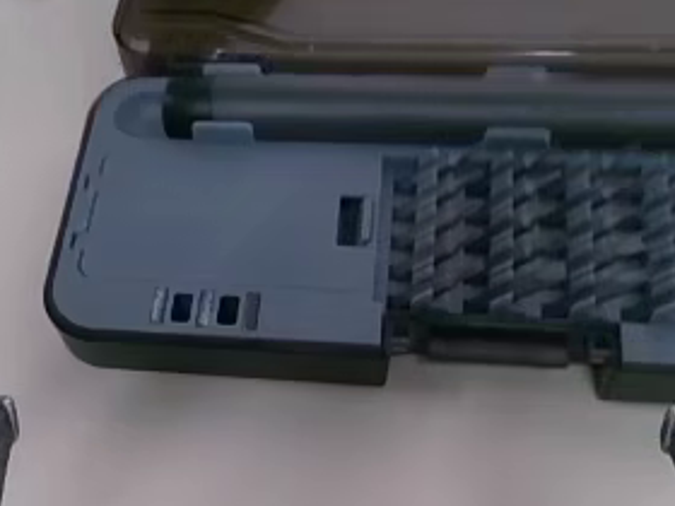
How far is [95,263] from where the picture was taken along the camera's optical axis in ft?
0.705

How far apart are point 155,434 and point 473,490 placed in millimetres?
70

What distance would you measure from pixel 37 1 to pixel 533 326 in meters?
0.189

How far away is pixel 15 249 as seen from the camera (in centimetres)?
24.1

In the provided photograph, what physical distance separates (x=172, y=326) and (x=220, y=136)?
2.14 inches

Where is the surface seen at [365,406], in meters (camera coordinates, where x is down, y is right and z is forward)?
(0.034, 0.006, 0.214)

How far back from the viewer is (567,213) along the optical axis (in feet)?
0.738

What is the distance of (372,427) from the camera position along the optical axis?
0.691 feet

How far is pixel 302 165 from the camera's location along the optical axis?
0.234 meters

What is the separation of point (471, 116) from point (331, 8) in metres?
0.062

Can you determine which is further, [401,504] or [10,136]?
[10,136]

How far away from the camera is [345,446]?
208mm

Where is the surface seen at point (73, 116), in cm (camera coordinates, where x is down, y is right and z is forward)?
(-3.9, -7.5, 27.0)

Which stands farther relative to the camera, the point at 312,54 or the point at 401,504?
the point at 312,54

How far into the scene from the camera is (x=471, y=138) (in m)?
0.237

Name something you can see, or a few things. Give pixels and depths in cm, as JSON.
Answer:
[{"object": "screwdriver bit case", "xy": [507, 237], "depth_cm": 22.0}]

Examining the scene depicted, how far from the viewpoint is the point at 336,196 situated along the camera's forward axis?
22.8cm
